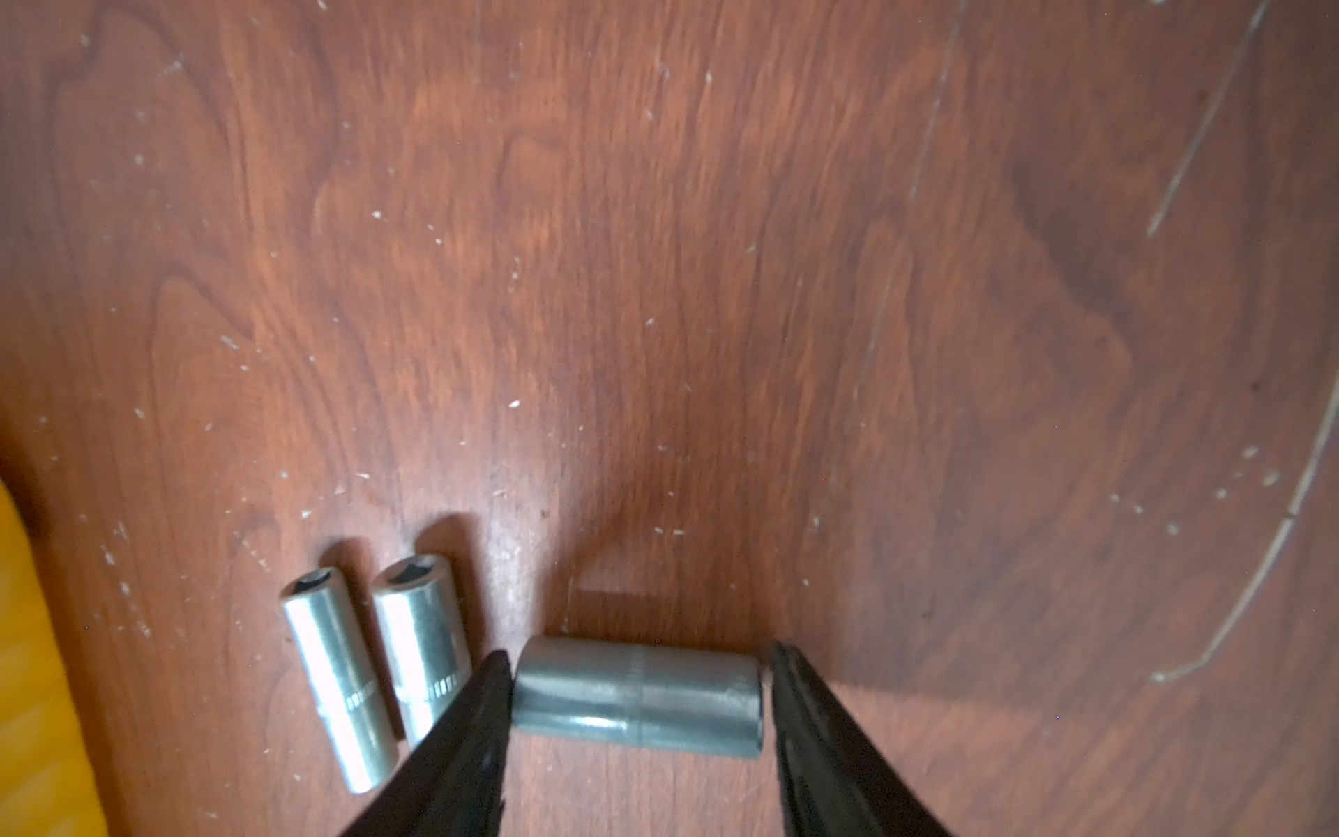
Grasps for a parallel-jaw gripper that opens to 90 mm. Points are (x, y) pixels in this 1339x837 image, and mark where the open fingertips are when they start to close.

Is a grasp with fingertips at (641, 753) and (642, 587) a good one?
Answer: Yes

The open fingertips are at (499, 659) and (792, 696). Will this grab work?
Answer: Yes

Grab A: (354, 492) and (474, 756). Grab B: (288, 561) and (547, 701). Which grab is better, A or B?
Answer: A

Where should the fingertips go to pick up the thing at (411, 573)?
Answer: [[367, 478], [496, 757]]

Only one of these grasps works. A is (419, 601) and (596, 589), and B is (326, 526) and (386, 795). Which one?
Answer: B

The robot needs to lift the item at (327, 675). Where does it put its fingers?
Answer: [[310, 488], [395, 824]]

